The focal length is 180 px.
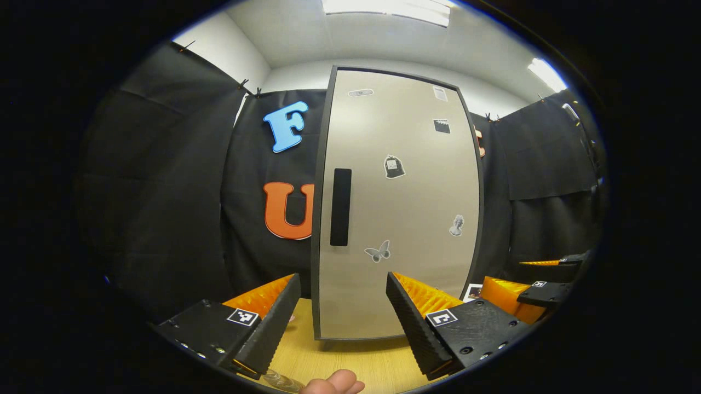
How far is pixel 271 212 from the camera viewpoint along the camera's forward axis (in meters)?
0.732

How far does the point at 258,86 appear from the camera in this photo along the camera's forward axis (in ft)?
2.705

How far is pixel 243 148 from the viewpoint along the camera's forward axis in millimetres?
764

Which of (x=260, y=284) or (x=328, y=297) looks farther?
(x=260, y=284)

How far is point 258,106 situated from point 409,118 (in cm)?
92.5

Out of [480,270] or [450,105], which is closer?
[450,105]

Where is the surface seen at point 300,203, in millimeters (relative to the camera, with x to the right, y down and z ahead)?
(-209, 19, 740)

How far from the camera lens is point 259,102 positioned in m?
0.808

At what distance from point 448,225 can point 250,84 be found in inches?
51.49

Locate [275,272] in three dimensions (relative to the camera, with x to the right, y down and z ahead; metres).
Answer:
(-0.342, 0.385, 0.701)

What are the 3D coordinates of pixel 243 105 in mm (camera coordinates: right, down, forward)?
(-650, -654, 786)

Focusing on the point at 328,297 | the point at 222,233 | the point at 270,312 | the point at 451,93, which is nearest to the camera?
the point at 270,312

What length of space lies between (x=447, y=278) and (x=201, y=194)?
3.145ft

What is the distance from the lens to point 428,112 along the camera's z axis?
1.093ft

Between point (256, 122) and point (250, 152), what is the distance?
218mm

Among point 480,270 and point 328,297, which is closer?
point 328,297

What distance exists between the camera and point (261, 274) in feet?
2.301

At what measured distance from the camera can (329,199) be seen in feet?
1.000

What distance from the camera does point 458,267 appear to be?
30.3 cm

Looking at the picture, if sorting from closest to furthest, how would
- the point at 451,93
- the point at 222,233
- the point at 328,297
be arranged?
the point at 328,297, the point at 451,93, the point at 222,233

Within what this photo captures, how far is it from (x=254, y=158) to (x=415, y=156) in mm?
764

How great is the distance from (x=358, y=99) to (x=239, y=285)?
3.423 ft

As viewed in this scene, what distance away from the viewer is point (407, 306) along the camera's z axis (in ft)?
0.298
